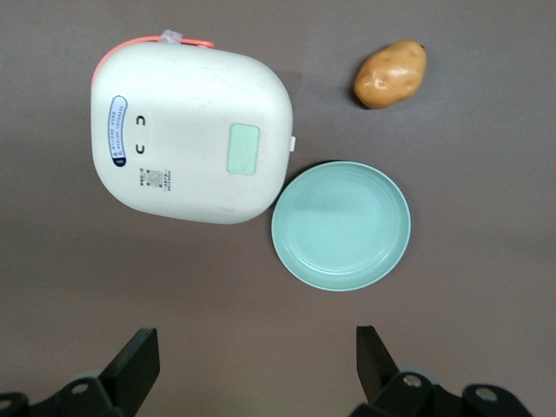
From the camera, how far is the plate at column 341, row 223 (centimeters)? 49.9
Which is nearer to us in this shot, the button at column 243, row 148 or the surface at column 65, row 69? button at column 243, row 148
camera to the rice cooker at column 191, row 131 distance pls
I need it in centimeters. 29.5
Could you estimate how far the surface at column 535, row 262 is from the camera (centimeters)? 49.8
